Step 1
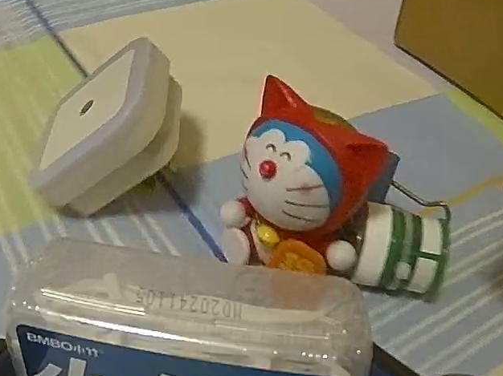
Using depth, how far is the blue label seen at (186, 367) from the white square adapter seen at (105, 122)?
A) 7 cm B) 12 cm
B) 12 cm

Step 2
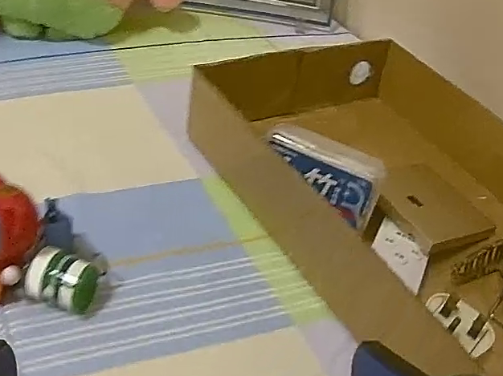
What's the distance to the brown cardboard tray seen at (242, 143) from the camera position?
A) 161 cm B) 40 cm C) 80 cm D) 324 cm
B) 40 cm

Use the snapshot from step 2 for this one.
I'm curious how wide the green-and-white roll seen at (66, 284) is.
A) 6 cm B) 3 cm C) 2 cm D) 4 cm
D) 4 cm

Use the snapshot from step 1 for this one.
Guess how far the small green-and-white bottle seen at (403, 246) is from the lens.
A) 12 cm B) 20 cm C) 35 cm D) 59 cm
B) 20 cm

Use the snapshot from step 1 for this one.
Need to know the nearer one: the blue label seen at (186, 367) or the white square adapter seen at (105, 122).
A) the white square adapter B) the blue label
B) the blue label

